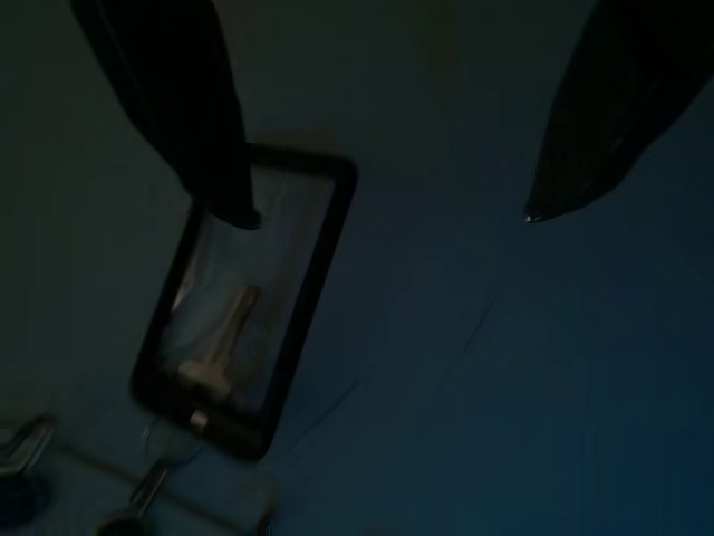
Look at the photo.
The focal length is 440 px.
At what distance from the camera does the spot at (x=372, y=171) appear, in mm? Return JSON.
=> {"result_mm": 159}
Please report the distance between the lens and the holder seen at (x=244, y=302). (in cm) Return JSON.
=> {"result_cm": 15.7}
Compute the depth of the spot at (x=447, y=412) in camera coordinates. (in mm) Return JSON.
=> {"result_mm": 153}
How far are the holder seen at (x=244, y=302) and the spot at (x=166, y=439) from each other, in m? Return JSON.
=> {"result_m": 0.055}
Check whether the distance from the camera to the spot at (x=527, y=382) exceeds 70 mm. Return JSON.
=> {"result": true}
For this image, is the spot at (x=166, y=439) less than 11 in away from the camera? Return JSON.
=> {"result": true}
